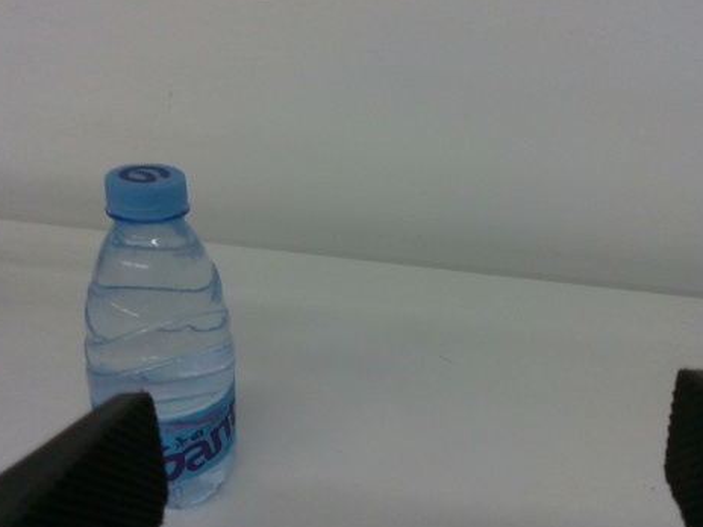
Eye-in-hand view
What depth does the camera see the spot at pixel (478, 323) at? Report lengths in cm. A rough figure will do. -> Approximately 52 cm.
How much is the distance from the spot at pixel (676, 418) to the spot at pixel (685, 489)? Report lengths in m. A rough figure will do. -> Estimated: 0.01 m.
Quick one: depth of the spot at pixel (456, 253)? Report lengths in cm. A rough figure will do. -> 64 cm, roughly.
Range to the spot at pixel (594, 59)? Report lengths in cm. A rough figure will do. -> It's about 55 cm away.
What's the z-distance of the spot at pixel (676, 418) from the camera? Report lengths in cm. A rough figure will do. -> Around 11 cm.
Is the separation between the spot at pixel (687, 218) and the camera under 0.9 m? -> yes
